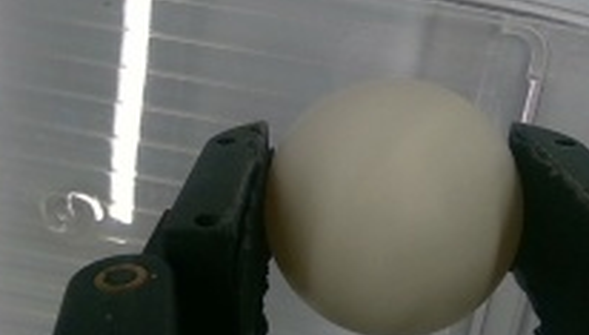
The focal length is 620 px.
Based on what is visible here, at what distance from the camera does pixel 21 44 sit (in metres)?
0.18

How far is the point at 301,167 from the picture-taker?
0.09 metres

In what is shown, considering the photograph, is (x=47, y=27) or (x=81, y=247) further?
(x=81, y=247)

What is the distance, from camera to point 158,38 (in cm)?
17.1

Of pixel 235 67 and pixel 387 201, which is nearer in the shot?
pixel 387 201

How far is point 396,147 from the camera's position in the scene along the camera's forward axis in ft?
0.27

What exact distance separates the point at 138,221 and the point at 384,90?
120mm

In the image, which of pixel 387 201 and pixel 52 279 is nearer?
pixel 387 201

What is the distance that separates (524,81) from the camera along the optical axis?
16.2 centimetres

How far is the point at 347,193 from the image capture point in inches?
3.14

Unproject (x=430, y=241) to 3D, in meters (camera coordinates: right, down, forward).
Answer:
(0.017, 0.009, 0.079)

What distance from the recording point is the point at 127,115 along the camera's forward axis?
0.588ft

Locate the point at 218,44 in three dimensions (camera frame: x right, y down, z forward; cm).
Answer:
(-2.1, -3.4, 17.0)

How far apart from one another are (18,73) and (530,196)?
0.489 ft

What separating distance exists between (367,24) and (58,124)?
0.09m

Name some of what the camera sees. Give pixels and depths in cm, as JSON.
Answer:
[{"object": "cream-white ball", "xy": [393, 207], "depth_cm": 7.8}]

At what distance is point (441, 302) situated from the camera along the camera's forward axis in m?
0.08
